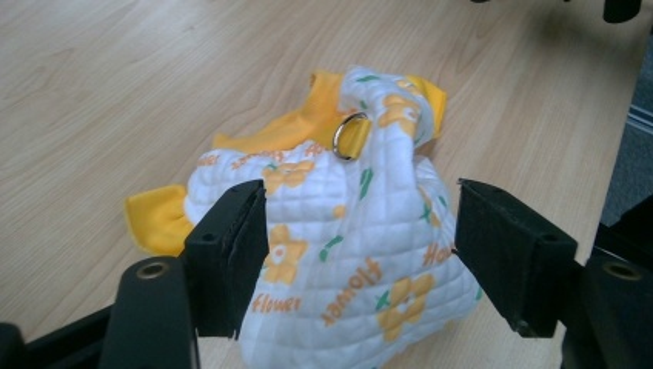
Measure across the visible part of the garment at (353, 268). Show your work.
Actual size: about 16.0 cm
Opposite edges: (265, 128), (403, 346)
Size in pixels = sqrt((403 - 265)^2 + (346 - 128)^2) = 258 px
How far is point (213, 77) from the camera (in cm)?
26.2
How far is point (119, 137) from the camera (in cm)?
23.6
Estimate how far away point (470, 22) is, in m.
0.30
